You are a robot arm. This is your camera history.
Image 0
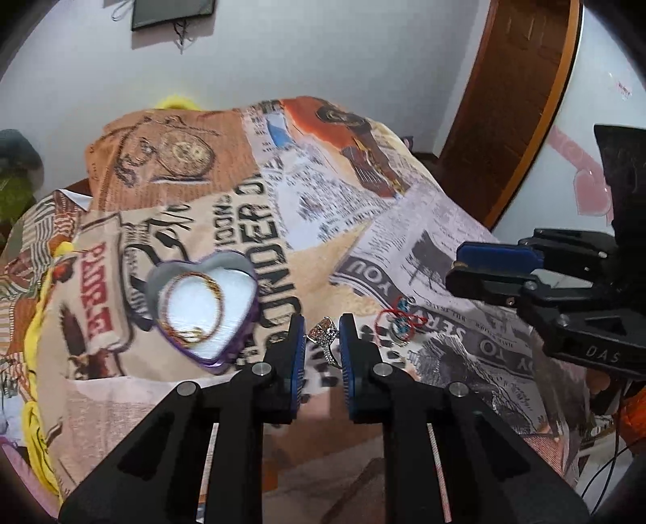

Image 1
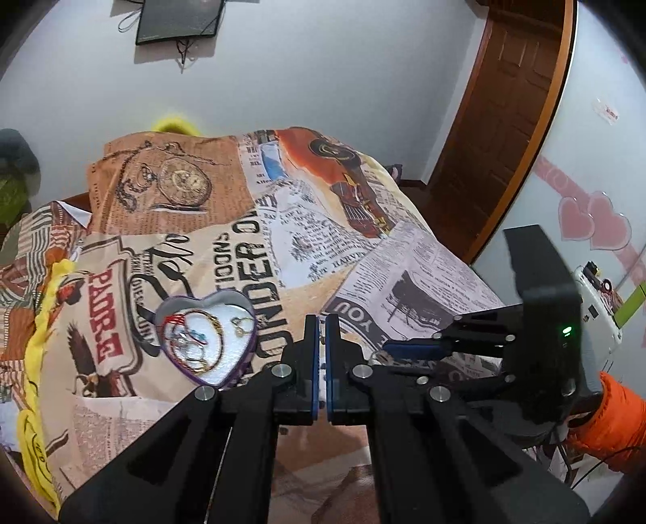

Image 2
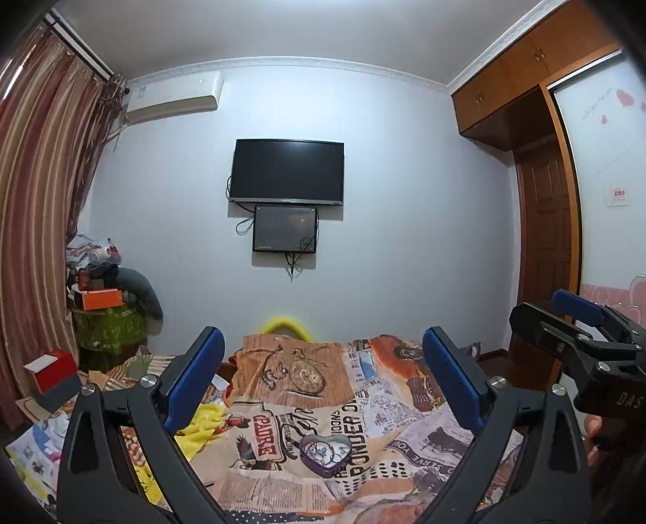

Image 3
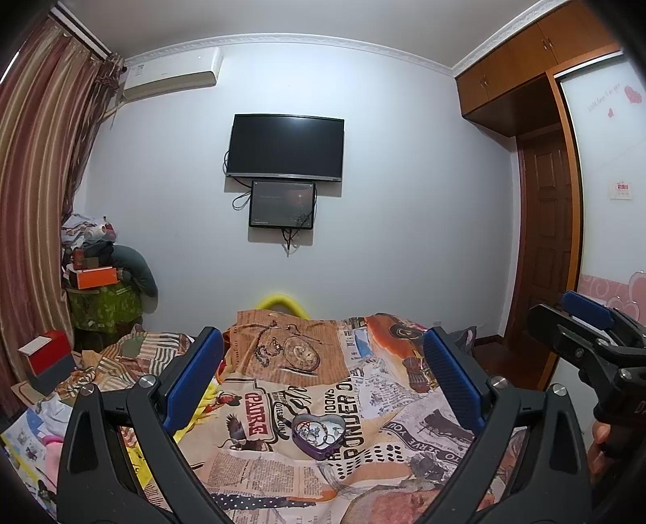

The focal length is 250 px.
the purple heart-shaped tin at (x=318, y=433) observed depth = 0.37 meters.
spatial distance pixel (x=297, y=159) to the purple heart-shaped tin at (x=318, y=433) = 1.45 meters.
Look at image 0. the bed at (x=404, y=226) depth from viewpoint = 0.28 meters.
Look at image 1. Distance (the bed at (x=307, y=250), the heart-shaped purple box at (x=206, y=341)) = 0.18 meters.
